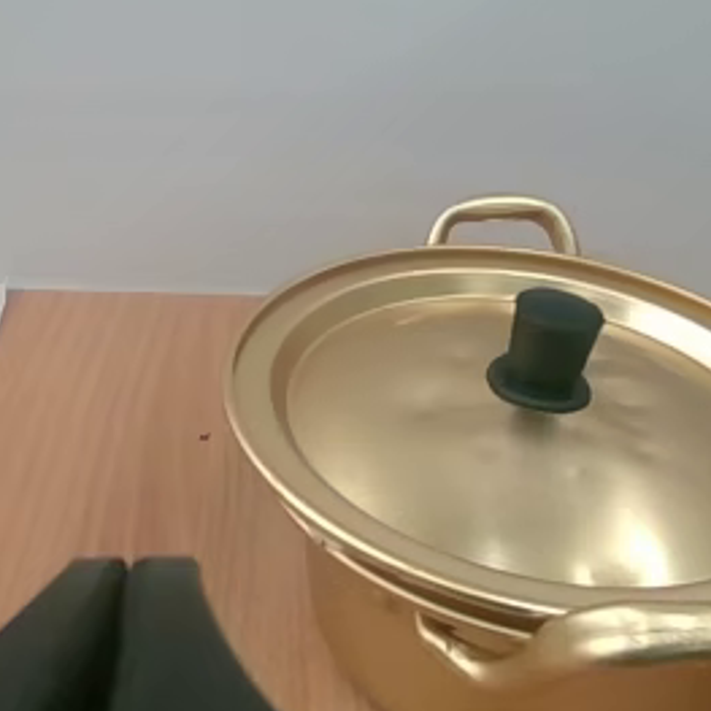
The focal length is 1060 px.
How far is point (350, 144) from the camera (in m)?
0.46
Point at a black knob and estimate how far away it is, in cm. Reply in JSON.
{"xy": [555, 325], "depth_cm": 26.5}
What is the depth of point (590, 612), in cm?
20.0
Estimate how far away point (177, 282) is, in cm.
49.6
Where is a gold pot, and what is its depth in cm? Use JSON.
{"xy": [585, 542], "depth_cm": 23.7}
